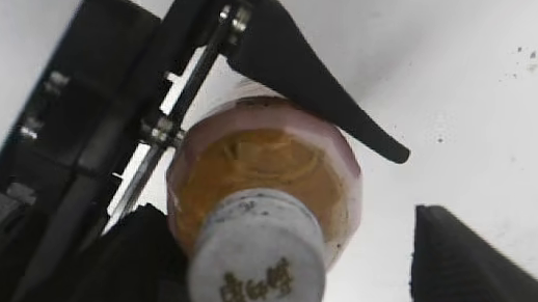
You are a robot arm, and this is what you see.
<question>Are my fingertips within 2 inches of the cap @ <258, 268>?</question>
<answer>Yes</answer>
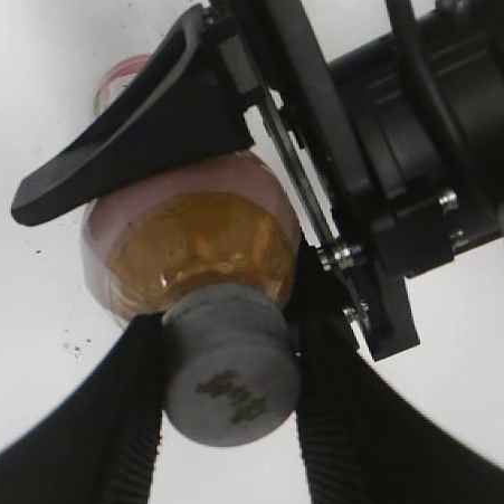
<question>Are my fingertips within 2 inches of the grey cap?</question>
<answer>Yes</answer>
